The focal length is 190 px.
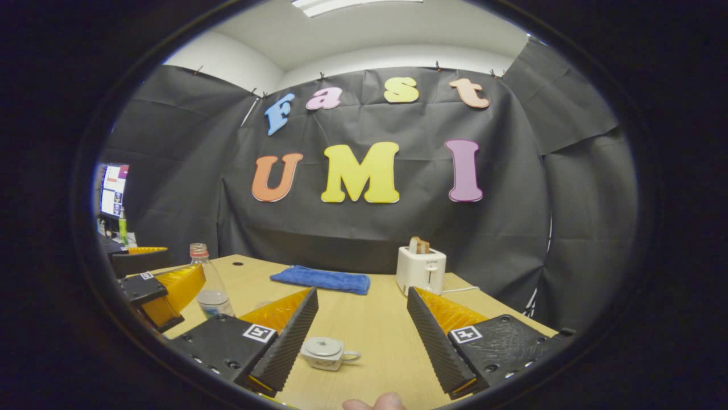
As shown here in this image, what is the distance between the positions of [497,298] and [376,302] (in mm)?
622

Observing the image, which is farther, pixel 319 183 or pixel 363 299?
pixel 319 183

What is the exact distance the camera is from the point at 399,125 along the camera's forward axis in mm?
807

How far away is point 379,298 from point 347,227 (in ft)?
1.252

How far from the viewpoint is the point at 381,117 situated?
832 millimetres

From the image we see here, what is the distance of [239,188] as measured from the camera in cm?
92.2

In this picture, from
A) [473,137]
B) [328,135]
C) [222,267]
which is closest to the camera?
[222,267]

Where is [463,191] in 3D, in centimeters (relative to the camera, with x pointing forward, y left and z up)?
(67.4, -40.3, 8.5)

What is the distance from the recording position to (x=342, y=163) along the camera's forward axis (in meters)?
0.842

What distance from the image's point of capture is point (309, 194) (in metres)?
0.852

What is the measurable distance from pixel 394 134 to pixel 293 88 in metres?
1.002

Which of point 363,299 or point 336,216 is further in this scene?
point 336,216

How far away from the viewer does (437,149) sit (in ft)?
2.400

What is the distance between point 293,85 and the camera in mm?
1089

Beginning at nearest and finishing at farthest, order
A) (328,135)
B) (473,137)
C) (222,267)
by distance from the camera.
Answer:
(222,267) < (473,137) < (328,135)

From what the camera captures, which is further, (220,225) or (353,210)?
(220,225)

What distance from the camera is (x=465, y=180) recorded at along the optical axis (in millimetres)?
671

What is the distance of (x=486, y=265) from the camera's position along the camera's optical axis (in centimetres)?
65.1

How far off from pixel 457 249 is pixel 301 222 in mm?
736

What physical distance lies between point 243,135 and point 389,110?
103.7 cm

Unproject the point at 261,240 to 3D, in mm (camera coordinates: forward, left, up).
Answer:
(871, 577, -193)

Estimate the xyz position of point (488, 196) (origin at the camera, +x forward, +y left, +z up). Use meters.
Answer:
(0.654, -0.531, 0.066)

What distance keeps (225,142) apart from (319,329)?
1367 millimetres
